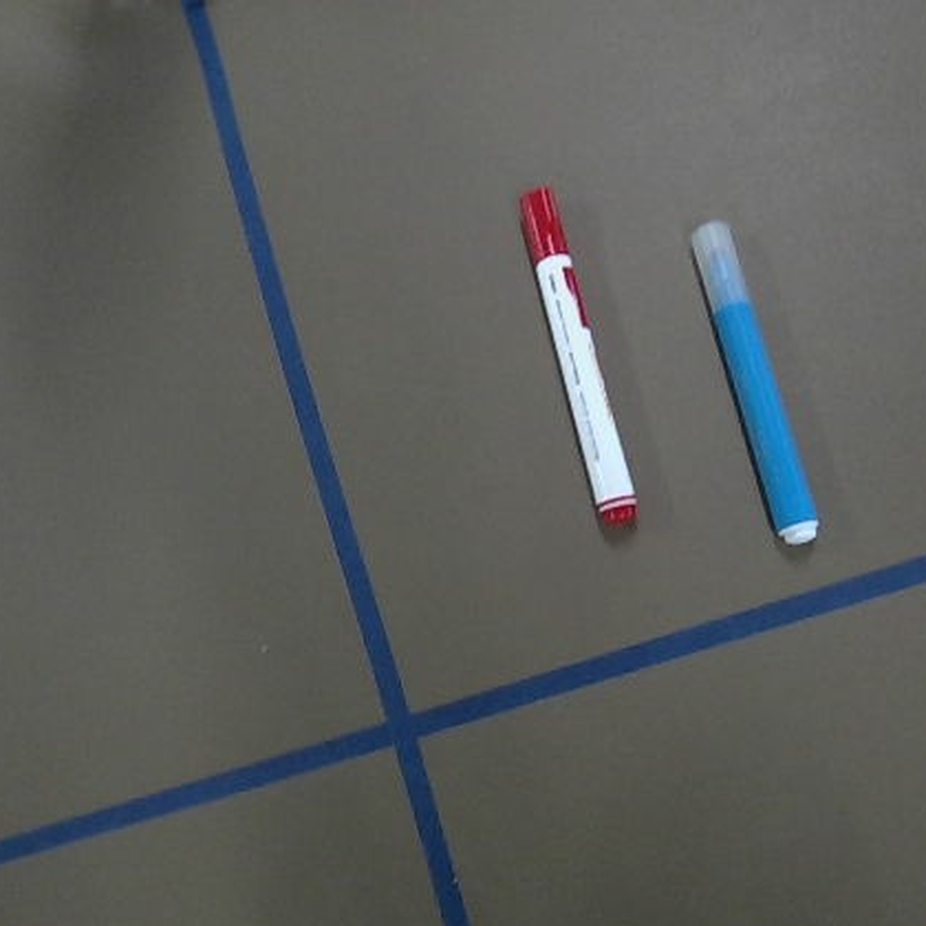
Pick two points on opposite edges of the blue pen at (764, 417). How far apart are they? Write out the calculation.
True size: about 13.4 cm
Edge pixels: (706, 223), (803, 544)
Size in pixels = sqrt((803 - 706)^2 + (544 - 223)^2) = 335 px
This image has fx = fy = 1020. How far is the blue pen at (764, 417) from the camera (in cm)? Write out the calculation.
Distance from the camera = focal length * true size / size in pixels = 1020 * 13.4 / 335 = 40.8 cm
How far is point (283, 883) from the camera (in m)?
0.412
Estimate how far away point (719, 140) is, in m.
0.421
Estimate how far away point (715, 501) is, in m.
0.401
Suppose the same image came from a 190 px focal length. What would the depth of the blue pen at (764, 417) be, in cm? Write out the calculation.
Distance from the camera = focal length * true size / size in pixels = 190 * 13.4 / 335 = 7.6 cm
